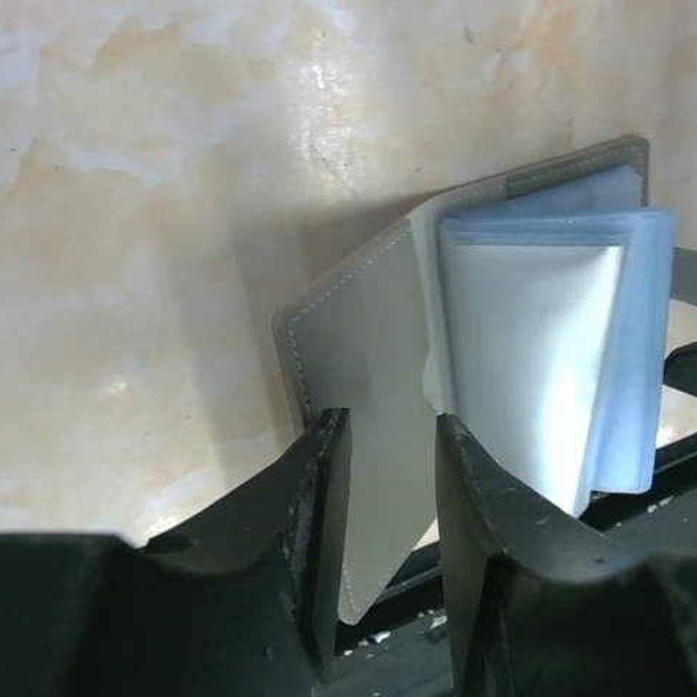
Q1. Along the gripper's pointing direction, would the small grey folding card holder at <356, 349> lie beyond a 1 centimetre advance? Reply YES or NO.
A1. YES

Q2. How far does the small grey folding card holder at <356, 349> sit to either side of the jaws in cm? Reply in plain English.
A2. Estimate: 0.8 centimetres to the left.

